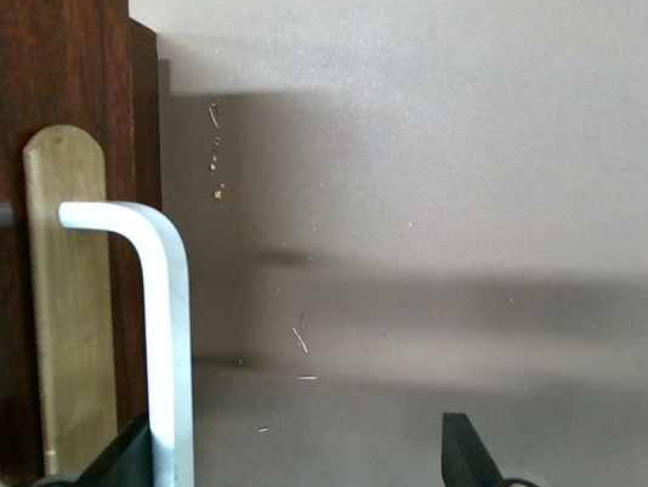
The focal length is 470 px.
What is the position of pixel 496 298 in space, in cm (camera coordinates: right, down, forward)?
(9.5, 3.0, 25.7)

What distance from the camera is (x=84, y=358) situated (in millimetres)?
161

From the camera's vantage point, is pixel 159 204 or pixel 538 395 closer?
pixel 538 395

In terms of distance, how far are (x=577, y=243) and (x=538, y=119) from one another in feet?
0.223

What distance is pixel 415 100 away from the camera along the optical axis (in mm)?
252

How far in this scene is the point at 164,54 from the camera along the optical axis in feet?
0.917

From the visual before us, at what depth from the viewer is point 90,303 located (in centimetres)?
16.3

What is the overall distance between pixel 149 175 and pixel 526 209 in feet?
0.687

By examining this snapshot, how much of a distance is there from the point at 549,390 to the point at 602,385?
0.090 feet

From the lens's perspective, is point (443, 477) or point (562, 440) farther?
point (562, 440)

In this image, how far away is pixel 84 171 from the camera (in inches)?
6.30

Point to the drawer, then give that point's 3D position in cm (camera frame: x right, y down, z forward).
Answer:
(63, 315), at (-8.4, 2.3, 15.3)

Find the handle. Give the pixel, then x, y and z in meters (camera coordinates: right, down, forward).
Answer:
[165, 363], at (-0.045, 0.034, 0.135)

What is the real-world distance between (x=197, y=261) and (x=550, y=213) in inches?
8.09

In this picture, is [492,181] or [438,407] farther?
[438,407]

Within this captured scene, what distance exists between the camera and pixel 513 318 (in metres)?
0.256

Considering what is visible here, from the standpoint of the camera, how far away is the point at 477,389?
26.6 centimetres

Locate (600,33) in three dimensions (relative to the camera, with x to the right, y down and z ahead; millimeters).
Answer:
(137, -104, 229)

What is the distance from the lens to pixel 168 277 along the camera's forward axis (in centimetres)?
13.3
